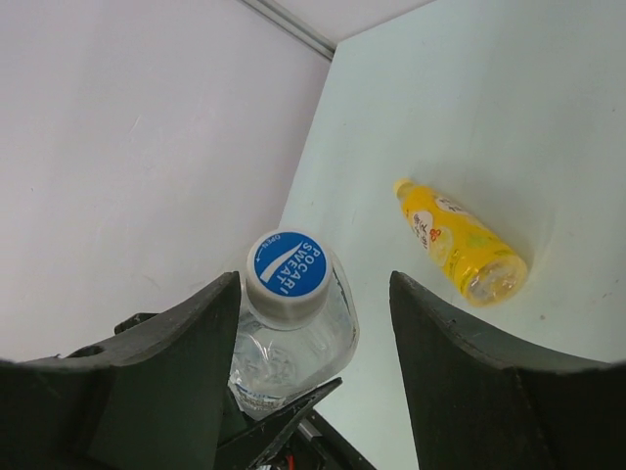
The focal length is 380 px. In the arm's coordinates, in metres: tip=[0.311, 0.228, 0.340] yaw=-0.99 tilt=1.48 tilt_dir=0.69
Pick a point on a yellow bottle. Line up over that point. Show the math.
Yellow bottle: pixel (481, 264)
Spot straight below the gripper: (615, 377)
Error right in the image: about -0.053 m
Error up in the image: about 0.104 m
Image right, in the arm's axes = (cos(yaw), sin(yaw)) = (cos(-0.99), sin(-0.99)) = (0.549, -0.836)
Image up, in the arm's axes = (-sin(yaw), cos(yaw)) = (0.836, 0.549)
Move = error right * image right + error up * image up = -0.053 * (0.549, -0.836) + 0.104 * (0.836, 0.549) = (0.058, 0.101) m
Goal = tip + move = (0.311, 0.228) + (0.058, 0.101) = (0.369, 0.329) m
Distance to move = sqrt(0.058^2 + 0.101^2) = 0.116 m
Lined up already (within 0.02 m)? 0.116 >= 0.02, so no
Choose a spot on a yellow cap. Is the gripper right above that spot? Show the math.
Yellow cap: pixel (405, 183)
Spot straight below the gripper: (615, 377)
Error right in the image: about -0.145 m
Error up in the image: about 0.276 m
Image right, in the arm's axes = (cos(yaw), sin(yaw)) = (cos(-0.99), sin(-0.99)) = (0.549, -0.836)
Image up, in the arm's axes = (-sin(yaw), cos(yaw)) = (0.836, 0.549)
Move = error right * image right + error up * image up = -0.145 * (0.549, -0.836) + 0.276 * (0.836, 0.549) = (0.151, 0.273) m
Goal = tip + move = (0.311, 0.228) + (0.151, 0.273) = (0.462, 0.501) m
Distance to move = sqrt(0.151^2 + 0.273^2) = 0.312 m
Lined up (within 0.02 m)? 0.312 >= 0.02, so no
